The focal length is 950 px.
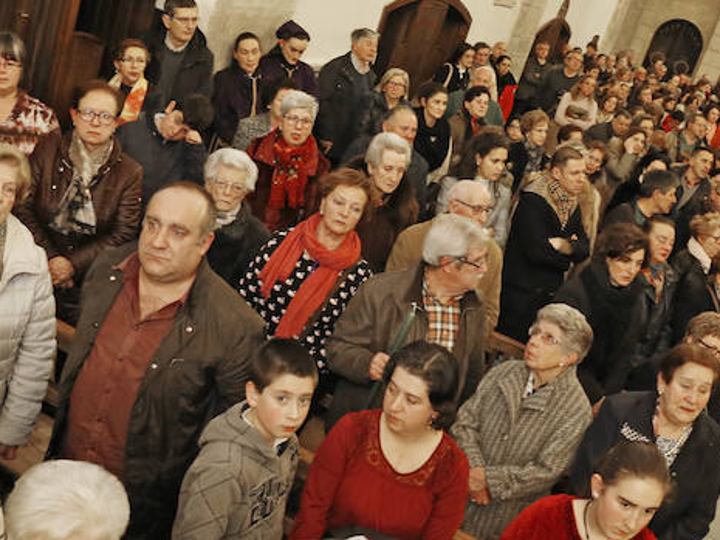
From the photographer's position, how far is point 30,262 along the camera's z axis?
3415mm

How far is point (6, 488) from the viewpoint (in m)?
3.93

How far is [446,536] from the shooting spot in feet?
10.6

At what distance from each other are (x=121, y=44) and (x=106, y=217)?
150 centimetres

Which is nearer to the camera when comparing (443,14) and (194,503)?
(194,503)

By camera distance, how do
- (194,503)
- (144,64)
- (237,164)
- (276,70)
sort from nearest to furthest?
(194,503) < (237,164) < (144,64) < (276,70)

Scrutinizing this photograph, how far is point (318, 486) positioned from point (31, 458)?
143 centimetres

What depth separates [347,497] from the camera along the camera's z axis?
317cm

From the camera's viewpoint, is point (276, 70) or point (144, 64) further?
point (276, 70)

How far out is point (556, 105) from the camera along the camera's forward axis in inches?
490

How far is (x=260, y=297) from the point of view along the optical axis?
4.17 m

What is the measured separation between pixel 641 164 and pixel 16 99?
599 centimetres

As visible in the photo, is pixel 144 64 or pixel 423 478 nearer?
pixel 423 478

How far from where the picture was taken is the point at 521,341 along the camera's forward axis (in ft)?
18.3

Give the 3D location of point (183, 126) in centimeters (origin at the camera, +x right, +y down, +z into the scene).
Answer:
(-92, -75, 505)

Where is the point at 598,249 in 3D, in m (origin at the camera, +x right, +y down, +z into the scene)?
(1.24, -0.10, 4.88)

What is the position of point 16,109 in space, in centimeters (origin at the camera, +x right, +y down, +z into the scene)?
(-163, -77, 466)

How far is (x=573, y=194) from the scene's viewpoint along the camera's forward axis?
18.9 feet

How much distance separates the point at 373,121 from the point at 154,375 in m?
4.18

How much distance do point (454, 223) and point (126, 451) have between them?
5.04 ft

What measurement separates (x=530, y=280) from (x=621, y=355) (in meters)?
0.89

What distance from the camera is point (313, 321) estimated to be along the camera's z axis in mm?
4113

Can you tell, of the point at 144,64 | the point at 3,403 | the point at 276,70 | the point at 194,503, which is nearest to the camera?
the point at 194,503
